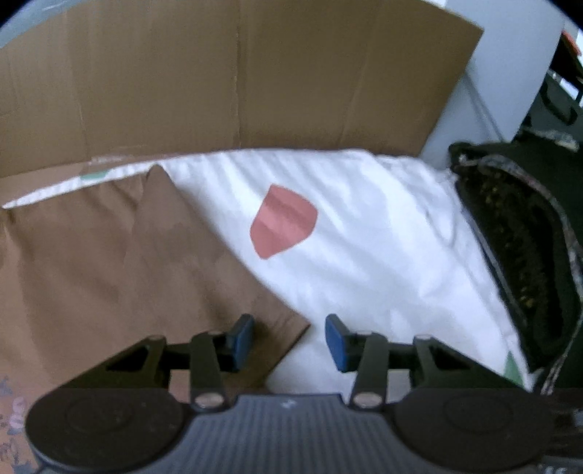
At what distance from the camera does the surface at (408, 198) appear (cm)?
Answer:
24.9
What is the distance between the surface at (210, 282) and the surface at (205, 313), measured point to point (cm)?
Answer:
2.3
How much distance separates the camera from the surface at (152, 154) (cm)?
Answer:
27.9
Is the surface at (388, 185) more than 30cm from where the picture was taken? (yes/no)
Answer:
no
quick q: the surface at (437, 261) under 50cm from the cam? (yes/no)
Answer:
yes
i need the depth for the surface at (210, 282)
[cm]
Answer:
17.9
